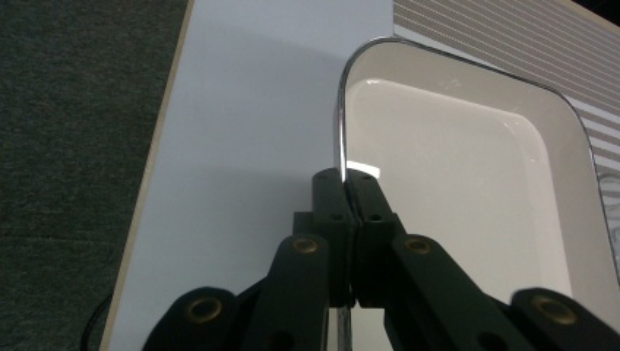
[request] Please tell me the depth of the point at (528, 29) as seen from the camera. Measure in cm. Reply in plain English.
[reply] Relative to the camera, the point at (528, 29) sits at a depth of 37.8 centimetres.
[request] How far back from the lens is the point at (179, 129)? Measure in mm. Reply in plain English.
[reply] The distance between the lens and the point at (179, 129) is 196 millimetres.
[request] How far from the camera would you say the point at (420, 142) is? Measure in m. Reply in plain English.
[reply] The estimated depth of the point at (420, 142) from the camera is 0.178 metres.
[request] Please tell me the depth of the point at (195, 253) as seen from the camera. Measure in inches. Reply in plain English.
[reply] The camera is separated from the point at (195, 253) by 7.2 inches.
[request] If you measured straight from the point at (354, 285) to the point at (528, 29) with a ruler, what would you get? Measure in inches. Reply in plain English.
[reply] The distance of the point at (354, 285) from the point at (528, 29) is about 17.2 inches.
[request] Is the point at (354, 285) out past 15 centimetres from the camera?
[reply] No
